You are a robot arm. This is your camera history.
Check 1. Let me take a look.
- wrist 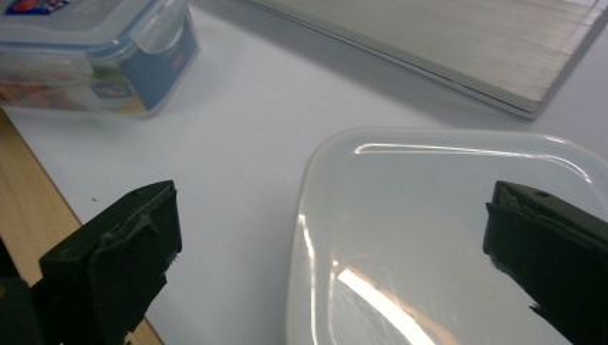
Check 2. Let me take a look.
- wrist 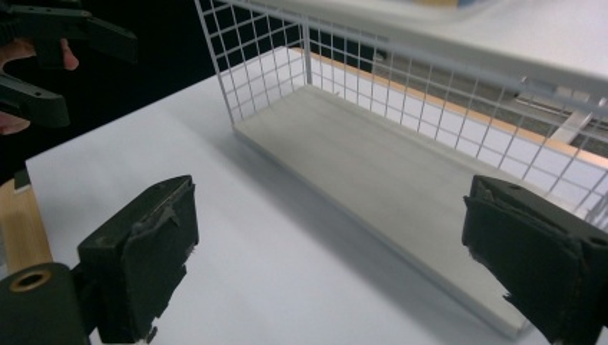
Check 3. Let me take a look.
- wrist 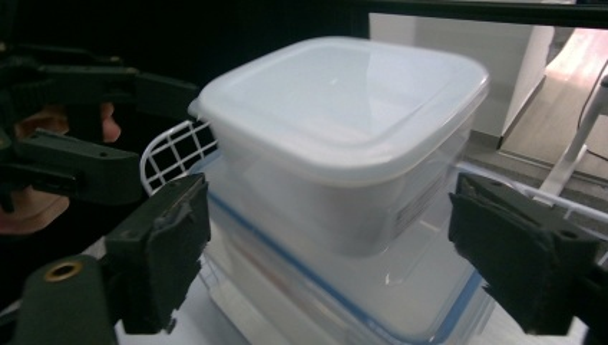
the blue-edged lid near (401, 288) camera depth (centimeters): 13.9
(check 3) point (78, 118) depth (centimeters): 18.9
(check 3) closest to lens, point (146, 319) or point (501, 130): point (146, 319)
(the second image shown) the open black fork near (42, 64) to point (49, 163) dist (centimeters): 27.6
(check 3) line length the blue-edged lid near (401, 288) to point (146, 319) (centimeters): 10.7
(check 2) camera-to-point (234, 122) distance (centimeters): 45.2
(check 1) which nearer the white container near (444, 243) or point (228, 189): white container near (444, 243)
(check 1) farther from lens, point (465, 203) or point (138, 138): point (138, 138)
